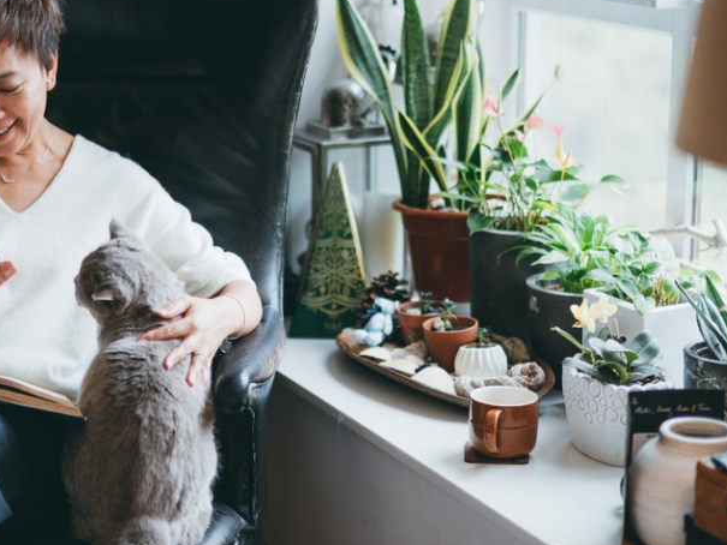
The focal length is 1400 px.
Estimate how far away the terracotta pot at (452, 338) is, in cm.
235.2
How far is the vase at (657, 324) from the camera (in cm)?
212.9
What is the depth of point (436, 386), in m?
2.340
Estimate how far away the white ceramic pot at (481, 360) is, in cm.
226.0
